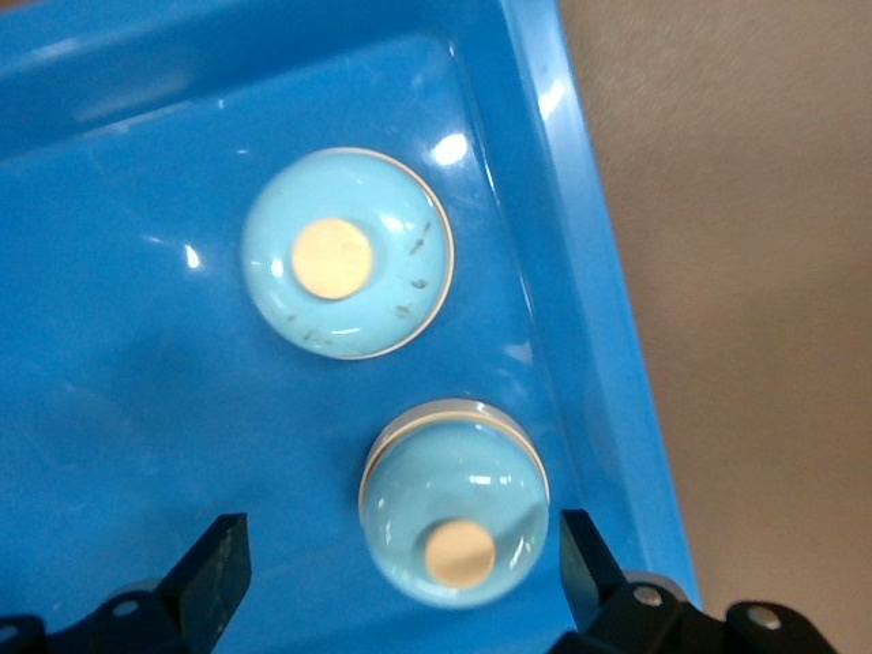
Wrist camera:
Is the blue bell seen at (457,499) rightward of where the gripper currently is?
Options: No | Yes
Yes
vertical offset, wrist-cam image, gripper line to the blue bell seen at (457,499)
0.012 m up
